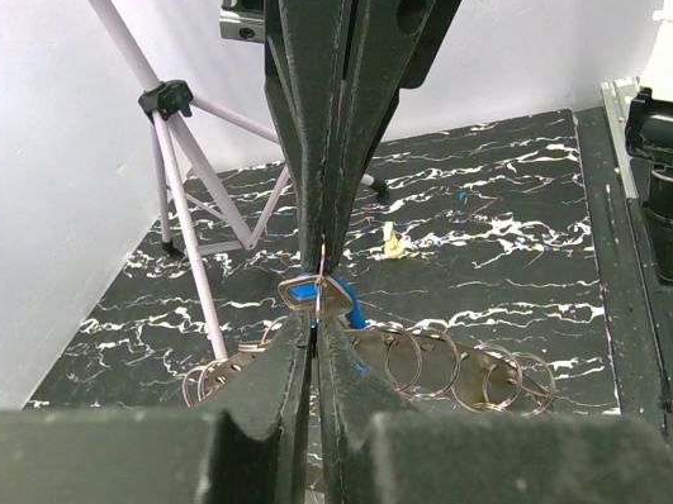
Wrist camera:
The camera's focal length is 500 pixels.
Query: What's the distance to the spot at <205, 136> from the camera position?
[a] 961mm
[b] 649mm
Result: [a] 961mm
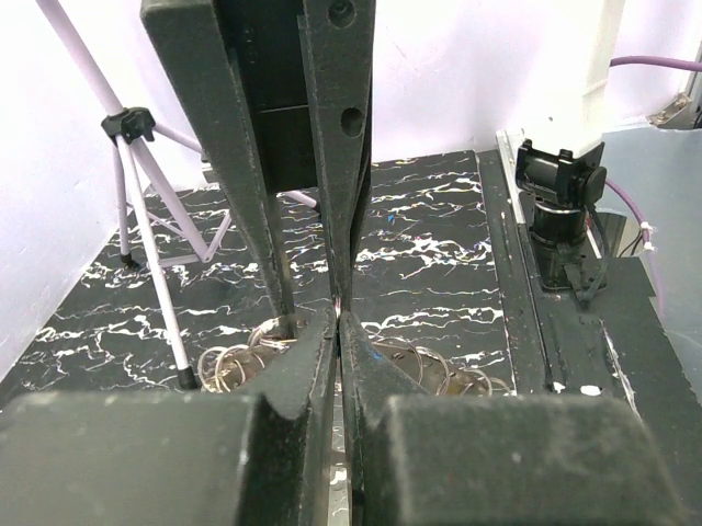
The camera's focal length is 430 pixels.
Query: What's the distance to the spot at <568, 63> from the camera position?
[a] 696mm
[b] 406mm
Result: [b] 406mm
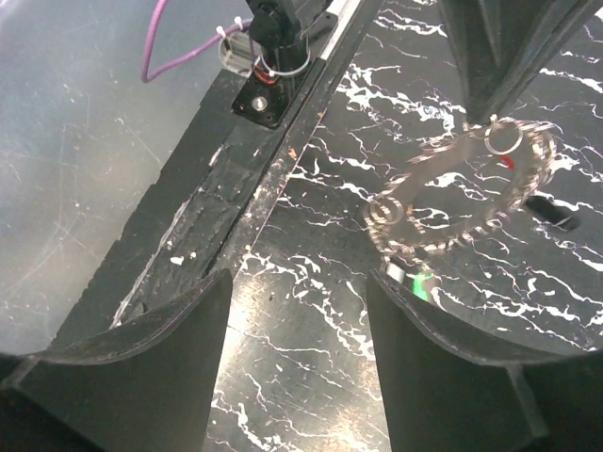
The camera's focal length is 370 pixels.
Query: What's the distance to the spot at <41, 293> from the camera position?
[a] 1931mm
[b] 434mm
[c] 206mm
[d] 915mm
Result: [b] 434mm
